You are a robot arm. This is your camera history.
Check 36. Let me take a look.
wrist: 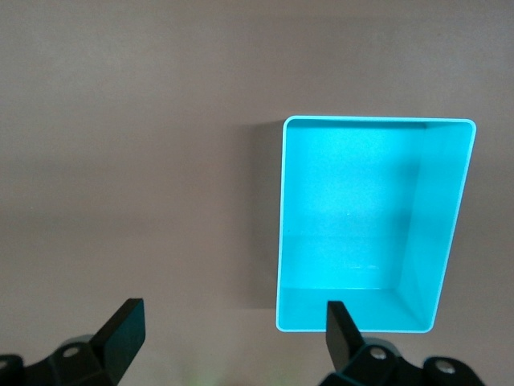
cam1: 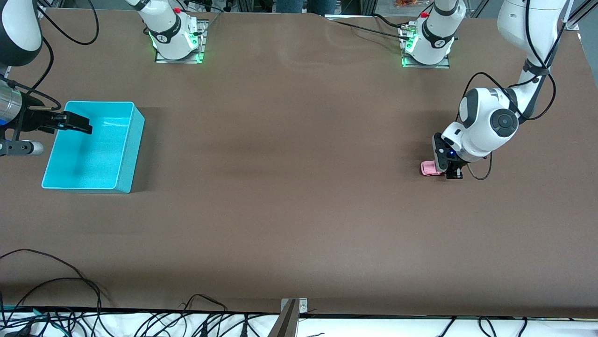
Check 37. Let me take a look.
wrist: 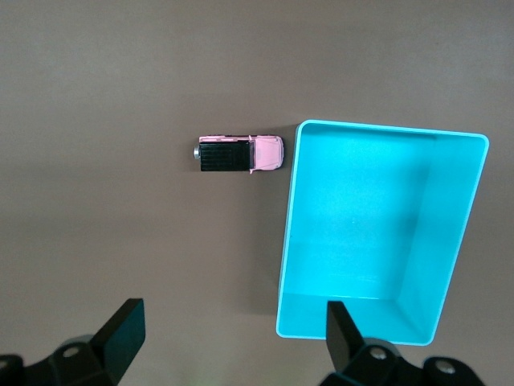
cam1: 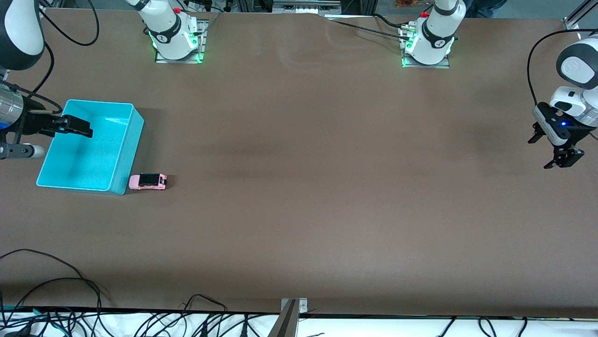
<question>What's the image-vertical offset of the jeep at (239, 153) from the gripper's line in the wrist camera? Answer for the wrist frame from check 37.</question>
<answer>up 8.4 cm</answer>
